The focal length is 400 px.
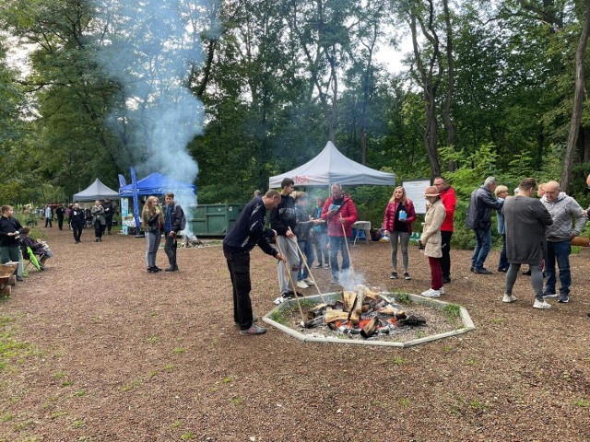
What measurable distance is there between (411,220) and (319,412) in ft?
15.8

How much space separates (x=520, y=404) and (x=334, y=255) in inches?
190

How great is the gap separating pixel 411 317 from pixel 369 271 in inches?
140

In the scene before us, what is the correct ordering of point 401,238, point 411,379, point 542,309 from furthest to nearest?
point 401,238 → point 542,309 → point 411,379

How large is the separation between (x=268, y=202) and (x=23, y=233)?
7864 mm

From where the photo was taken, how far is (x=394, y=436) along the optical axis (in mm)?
2699

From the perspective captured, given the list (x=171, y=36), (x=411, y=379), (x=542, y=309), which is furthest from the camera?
(x=171, y=36)

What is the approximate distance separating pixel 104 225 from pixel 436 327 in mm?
17291

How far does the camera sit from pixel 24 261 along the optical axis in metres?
11.0

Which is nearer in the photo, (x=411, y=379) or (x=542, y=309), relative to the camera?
(x=411, y=379)

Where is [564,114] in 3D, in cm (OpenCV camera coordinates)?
(1022, -404, 1512)

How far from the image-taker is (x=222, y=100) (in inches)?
922

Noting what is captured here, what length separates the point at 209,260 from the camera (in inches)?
433

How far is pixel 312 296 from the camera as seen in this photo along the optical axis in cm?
605

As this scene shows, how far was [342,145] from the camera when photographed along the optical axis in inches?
928

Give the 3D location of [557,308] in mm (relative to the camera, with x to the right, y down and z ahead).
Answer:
(3550, 1192, 5398)

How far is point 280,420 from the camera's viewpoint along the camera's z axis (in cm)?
295

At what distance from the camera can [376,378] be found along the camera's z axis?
3.51 m

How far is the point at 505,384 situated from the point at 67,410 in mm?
3585

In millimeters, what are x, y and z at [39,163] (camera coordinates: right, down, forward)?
(-20844, -4695, 32500)

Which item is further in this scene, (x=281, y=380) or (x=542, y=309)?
(x=542, y=309)

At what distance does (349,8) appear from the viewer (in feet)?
69.4

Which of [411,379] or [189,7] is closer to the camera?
[411,379]
